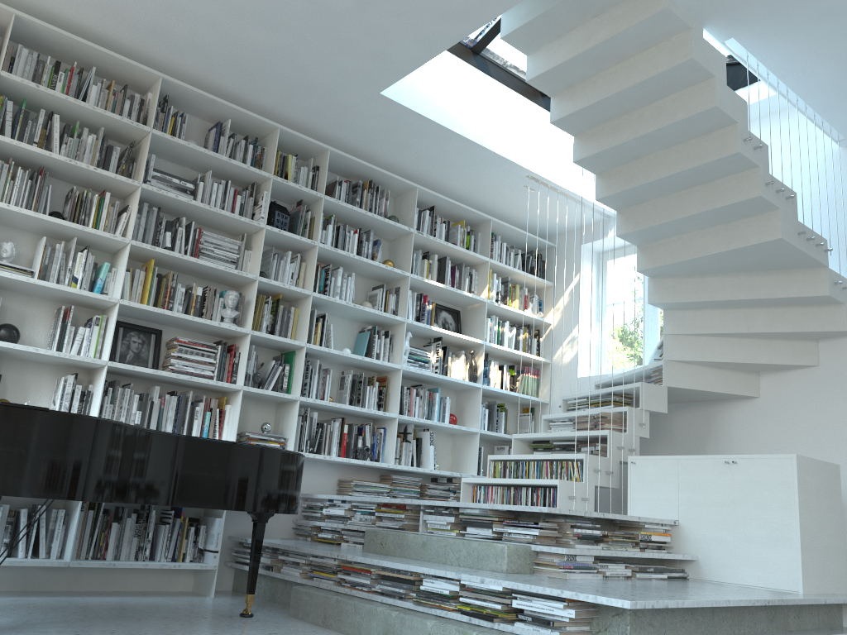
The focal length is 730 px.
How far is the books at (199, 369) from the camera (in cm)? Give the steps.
Edges: (162, 366), (213, 372)
Actual size ≈ 32.8 cm
Apparent size = √((213 - 162)² + (372 - 366)²) = 51 px
Distance from the camera = focal length · actual size / apparent size = 730 · 32.8 / 51 = 469.5 cm
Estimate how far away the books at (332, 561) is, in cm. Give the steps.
Edges: (309, 559), (356, 561)
Actual size ≈ 25.3 cm
Apparent size = √((356 - 309)² + (561 - 559)²) = 47 px
Distance from the camera = focal length · actual size / apparent size = 730 · 25.3 / 47 = 393.0 cm
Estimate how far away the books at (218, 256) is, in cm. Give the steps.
Edges: (198, 253), (238, 258)
Actual size ≈ 26.6 cm
Apparent size = √((238 - 198)² + (258 - 253)²) = 40 px
Distance from the camera = focal length · actual size / apparent size = 730 · 26.6 / 40 = 485.4 cm
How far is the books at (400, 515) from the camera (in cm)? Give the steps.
Edges: (377, 516), (420, 515)
Actual size ≈ 25.8 cm
Apparent size = √((420 - 377)² + (516 - 515)²) = 43 px
Distance from the camera = focal length · actual size / apparent size = 730 · 25.8 / 43 = 438.0 cm
